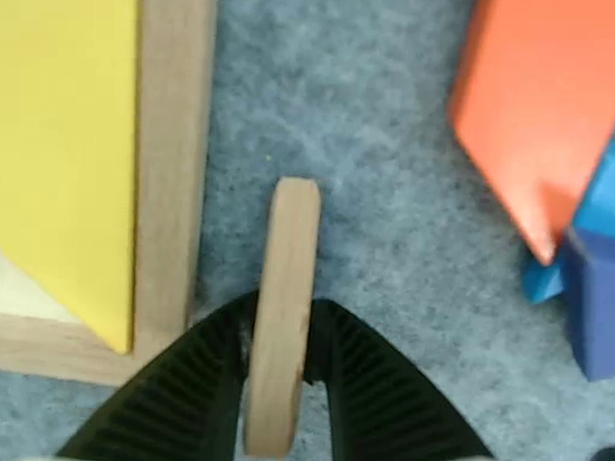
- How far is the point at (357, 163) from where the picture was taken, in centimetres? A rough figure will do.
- about 10 centimetres
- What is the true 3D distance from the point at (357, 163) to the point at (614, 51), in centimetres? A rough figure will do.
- about 5 centimetres
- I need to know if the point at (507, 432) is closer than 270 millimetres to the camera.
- yes
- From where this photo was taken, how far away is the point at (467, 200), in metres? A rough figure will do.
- about 0.10 metres
